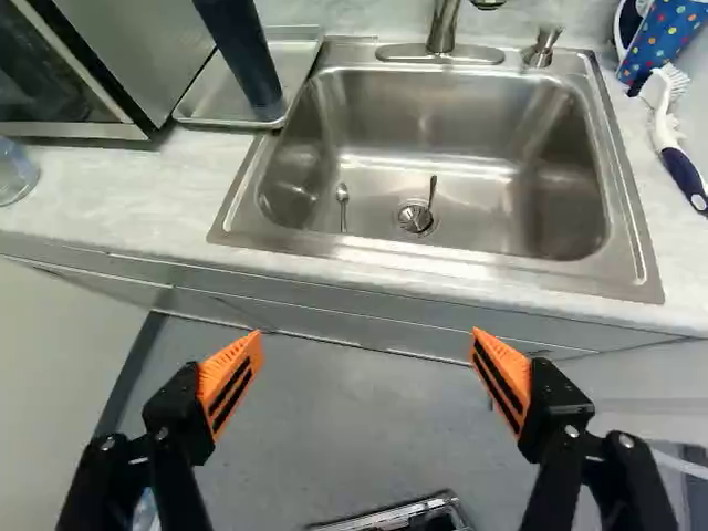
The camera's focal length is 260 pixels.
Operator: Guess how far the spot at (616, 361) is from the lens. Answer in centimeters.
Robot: Looks like 49.0 cm.
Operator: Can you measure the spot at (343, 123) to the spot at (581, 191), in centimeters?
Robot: About 52.9 cm.
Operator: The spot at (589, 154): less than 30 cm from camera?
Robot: No.
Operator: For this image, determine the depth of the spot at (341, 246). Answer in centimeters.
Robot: I'd say 39.0 cm.
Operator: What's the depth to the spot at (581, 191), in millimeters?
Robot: That's 443 mm.
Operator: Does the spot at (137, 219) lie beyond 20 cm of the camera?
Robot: Yes.
